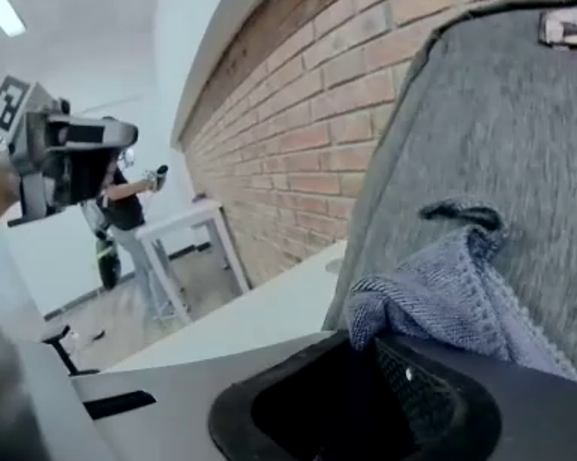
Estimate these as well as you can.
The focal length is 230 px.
Checking: how far is the cloth near (x=463, y=289) from my camera right now? Answer: 0.082 metres.
Checking: how far is the point at (x=402, y=376) from my camera right now? Answer: 0.075 metres.
Checking: how far is the point at (x=433, y=226) from my camera right now? Answer: 0.106 metres.
Checking: how far is the point at (x=301, y=298) from my camera right now? Answer: 0.399 metres.
Checking: how far is the point at (x=261, y=90) from my camera right now? Answer: 0.670 metres.
Checking: how far is the point at (x=167, y=319) from my camera right now? Answer: 1.961 metres.
